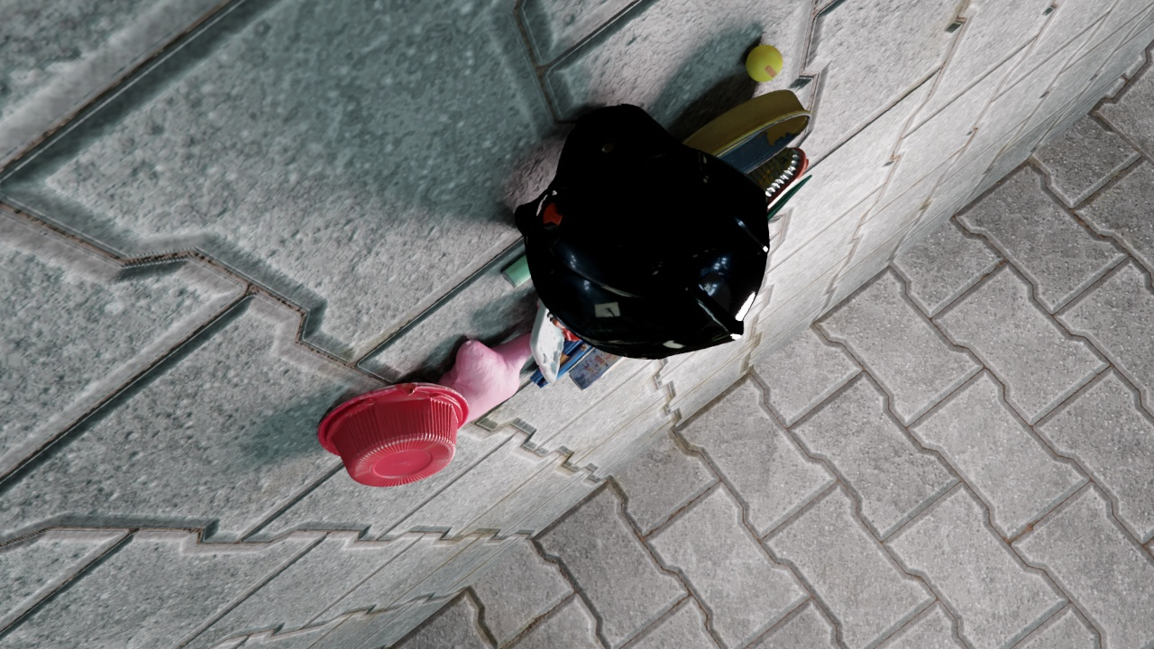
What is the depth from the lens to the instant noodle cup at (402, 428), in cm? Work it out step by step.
Edge pixels: (322, 447), (468, 408)
Physical size parallel to the image plane ≈ 19.2 cm
Apparent size = √((468 - 322)² + (447 - 408)²) = 151 px
Focal length ≈ 830 px
Depth = focal length · physical size / apparent size = 830 · 19.2 / 151 = 105.5 cm
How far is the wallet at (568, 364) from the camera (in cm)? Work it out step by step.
Edge pixels: (535, 384), (583, 341)
Physical size parallel to the image plane ≈ 10.7 cm
Apparent size = √((583 - 535)² + (384 - 341)²) = 64 px
Depth = focal length · physical size / apparent size = 830 · 10.7 / 64 = 138.8 cm
